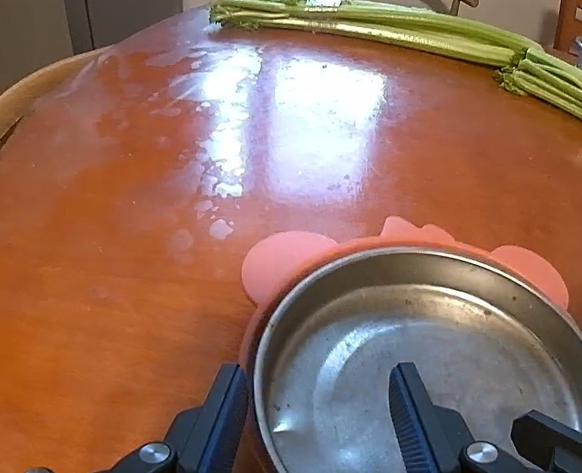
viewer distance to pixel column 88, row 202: 24.4 centimetres
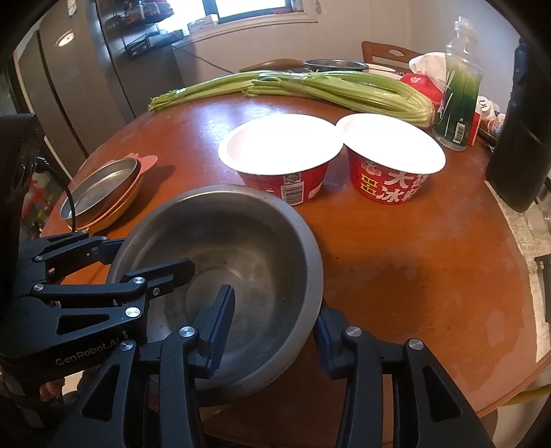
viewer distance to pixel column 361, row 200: 18.8 centimetres
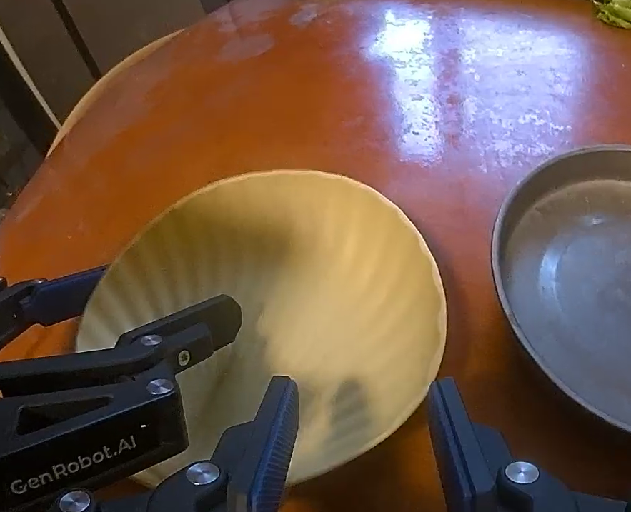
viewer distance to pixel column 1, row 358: 22.3 centimetres
